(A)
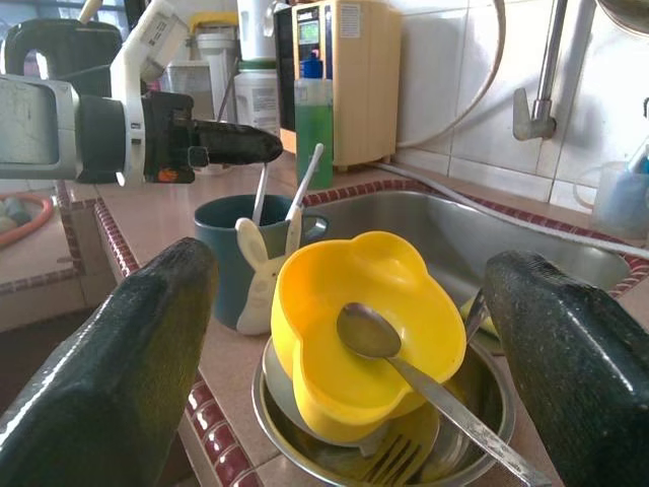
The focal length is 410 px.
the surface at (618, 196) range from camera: 0.478 metres
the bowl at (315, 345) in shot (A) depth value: 0.225 metres
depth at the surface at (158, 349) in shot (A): 0.064 metres
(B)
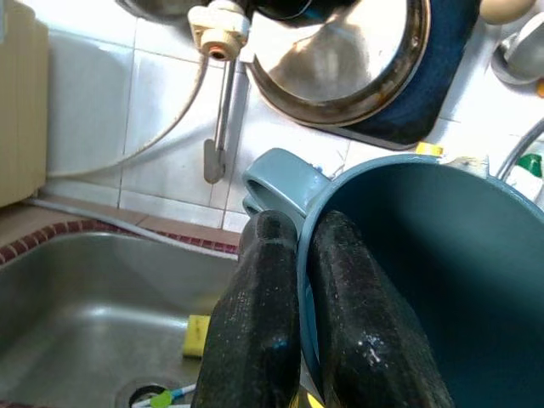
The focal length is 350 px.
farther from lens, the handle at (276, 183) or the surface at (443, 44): the surface at (443, 44)
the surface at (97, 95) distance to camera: 0.561 metres
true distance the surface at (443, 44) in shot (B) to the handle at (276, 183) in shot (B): 0.525 metres
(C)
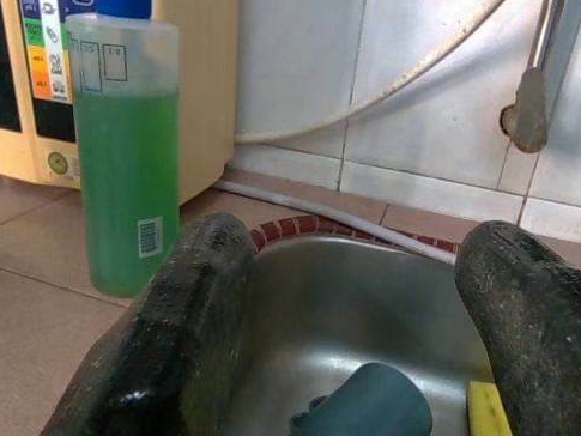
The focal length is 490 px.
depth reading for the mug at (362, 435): 0.357 metres
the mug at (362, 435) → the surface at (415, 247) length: 0.166 metres
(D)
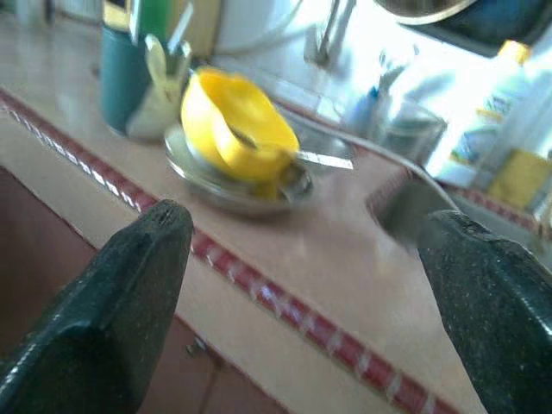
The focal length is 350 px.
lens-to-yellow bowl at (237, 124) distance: 0.351 metres
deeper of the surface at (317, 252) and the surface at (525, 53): the surface at (525, 53)
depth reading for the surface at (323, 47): 0.709 metres
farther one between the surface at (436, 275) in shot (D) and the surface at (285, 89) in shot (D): the surface at (285, 89) in shot (D)
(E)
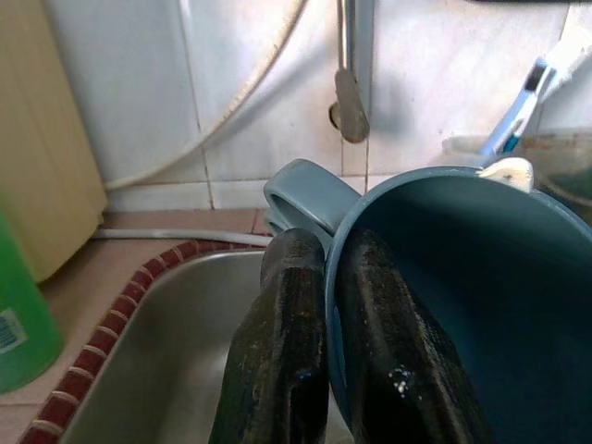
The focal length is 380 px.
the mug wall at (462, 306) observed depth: 0.133 metres
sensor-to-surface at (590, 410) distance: 0.090 metres
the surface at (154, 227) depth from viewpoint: 0.425 metres
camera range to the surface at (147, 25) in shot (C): 0.273 metres
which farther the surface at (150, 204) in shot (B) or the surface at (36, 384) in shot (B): the surface at (150, 204) in shot (B)
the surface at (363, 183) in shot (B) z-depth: 0.088 metres
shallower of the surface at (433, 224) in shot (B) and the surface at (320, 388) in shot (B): the surface at (320, 388) in shot (B)
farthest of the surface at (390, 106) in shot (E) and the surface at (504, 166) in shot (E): the surface at (390, 106) in shot (E)
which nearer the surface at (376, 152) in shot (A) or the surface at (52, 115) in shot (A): the surface at (52, 115) in shot (A)
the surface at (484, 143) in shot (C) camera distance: 0.461 metres
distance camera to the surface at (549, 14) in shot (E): 0.364 metres
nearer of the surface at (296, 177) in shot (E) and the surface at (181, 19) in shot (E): the surface at (296, 177) in shot (E)
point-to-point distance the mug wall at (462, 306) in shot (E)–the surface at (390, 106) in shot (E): 0.316 metres
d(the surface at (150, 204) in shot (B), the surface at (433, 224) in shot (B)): 0.578 metres
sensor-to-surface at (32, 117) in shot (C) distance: 0.400 metres
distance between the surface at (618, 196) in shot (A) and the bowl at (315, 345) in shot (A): 0.447 metres
